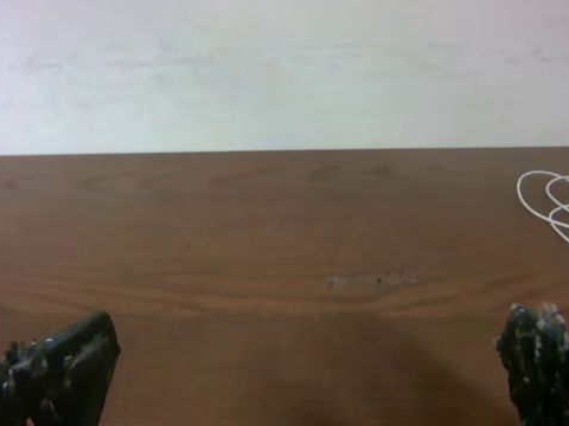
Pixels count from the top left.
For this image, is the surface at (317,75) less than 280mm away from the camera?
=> No.
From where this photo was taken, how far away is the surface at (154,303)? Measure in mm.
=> 348mm.
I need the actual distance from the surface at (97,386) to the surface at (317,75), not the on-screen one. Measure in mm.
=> 537mm.
